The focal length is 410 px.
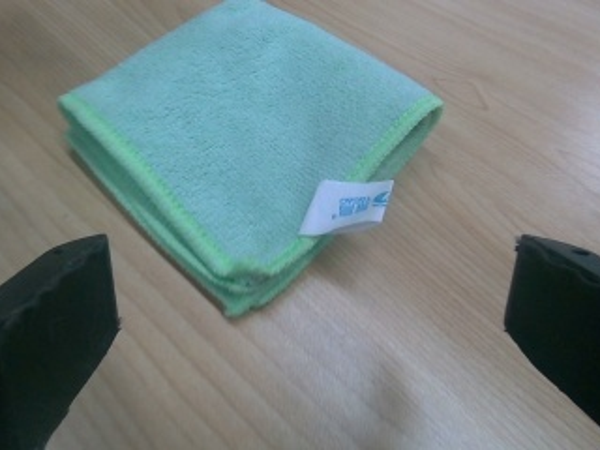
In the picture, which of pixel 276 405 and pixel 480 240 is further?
pixel 480 240

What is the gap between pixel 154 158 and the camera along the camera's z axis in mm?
154

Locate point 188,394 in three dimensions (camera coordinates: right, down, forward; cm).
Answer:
(-3.8, 5.8, 13.6)

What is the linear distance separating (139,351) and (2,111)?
0.148 m

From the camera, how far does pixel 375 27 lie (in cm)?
23.9

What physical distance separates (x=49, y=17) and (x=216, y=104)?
150 millimetres

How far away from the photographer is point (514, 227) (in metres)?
0.176

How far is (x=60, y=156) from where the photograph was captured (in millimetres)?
182

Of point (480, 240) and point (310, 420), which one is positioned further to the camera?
point (480, 240)

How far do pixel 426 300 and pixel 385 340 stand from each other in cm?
2.3

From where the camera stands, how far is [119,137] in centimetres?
15.3

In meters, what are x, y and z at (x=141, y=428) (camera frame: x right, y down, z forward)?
(-0.052, 0.067, 0.130)

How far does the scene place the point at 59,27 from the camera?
0.228 meters

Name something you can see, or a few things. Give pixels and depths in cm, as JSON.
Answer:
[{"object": "white tag", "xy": [345, 209], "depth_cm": 14.3}]

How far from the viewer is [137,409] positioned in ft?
0.434

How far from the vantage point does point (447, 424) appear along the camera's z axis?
13.7 centimetres

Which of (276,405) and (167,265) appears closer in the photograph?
(276,405)

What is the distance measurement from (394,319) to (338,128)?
7.6 centimetres
